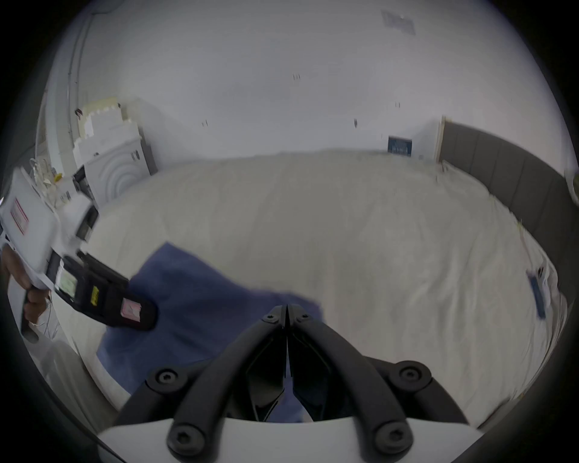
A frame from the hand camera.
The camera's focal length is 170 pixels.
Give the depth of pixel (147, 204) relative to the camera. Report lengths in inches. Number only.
19.9
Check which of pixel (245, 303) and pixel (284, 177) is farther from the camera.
pixel (284, 177)
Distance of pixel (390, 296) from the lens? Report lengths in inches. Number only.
8.1
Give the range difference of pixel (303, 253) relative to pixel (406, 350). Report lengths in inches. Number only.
5.5
